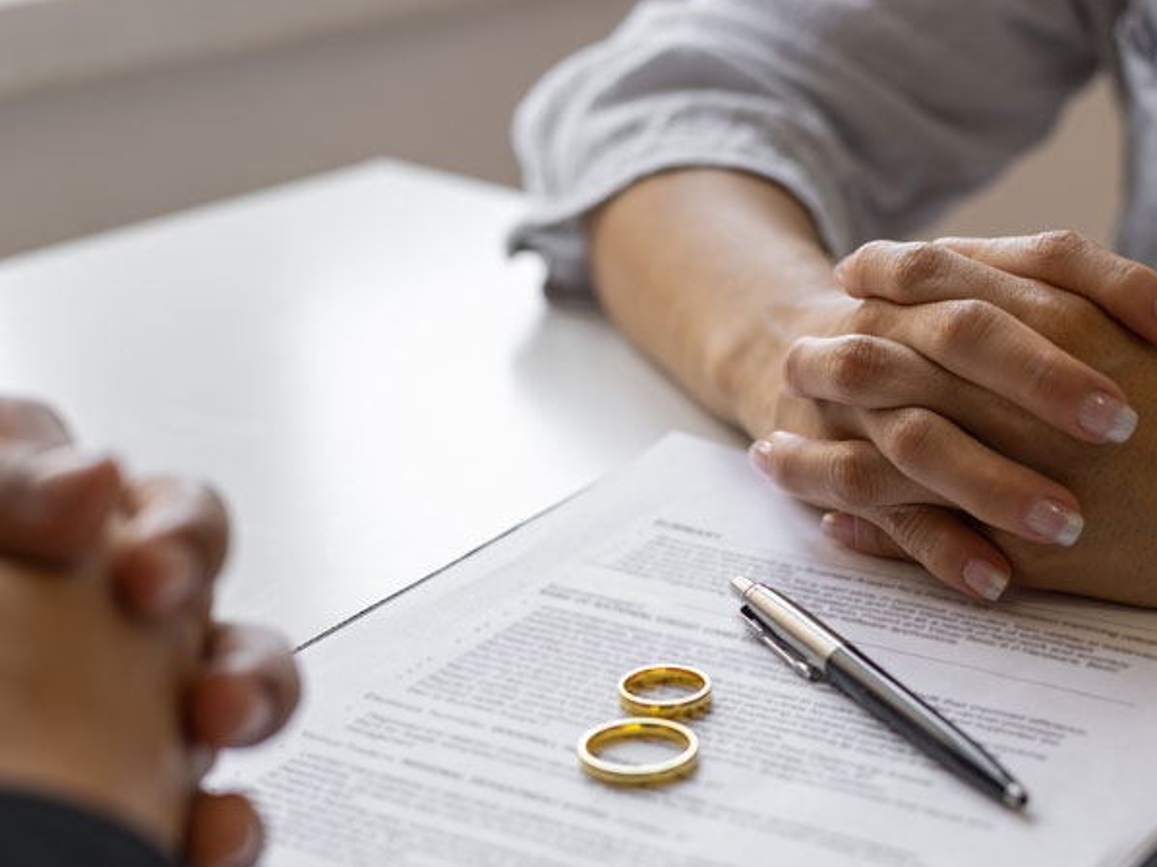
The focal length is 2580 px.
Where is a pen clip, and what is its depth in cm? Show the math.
Position in the image: (778, 645)
Edges: (740, 608), (821, 680)
Span in the image = sqrt((821 - 740)**2 + (680 - 608)**2) = 108 px
Actual span ~ 2.8 cm
Depth = focal length * actual span / span in the image = 2580 * 2.8 / 108 = 66.9 cm
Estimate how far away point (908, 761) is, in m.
0.635
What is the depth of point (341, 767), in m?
0.635
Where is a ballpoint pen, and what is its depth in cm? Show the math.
Position in the image: (869, 687)
Edges: (730, 579), (1024, 804)
Span in the image = sqrt((1024 - 730)**2 + (804 - 579)**2) = 370 px
Actual span ~ 9.4 cm
Depth = focal length * actual span / span in the image = 2580 * 9.4 / 370 = 65.5 cm
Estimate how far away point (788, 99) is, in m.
1.006
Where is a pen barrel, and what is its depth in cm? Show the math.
Position in the image: (914, 718)
Edges: (829, 657), (1005, 788)
Span in the image = sqrt((1005 - 829)**2 + (788 - 657)**2) = 219 px
Actual span ~ 5.5 cm
Depth = focal length * actual span / span in the image = 2580 * 5.5 / 219 = 64.8 cm
